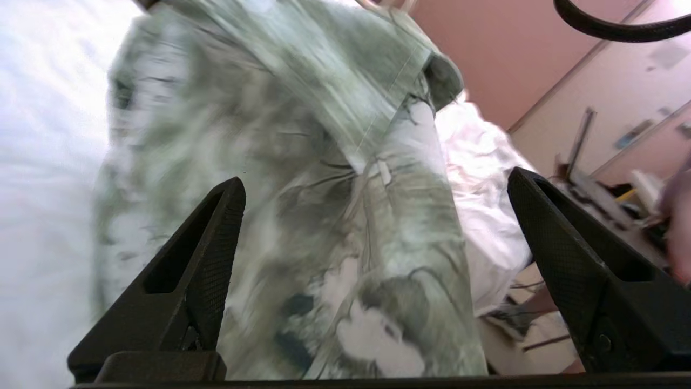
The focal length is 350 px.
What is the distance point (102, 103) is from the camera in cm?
61.9
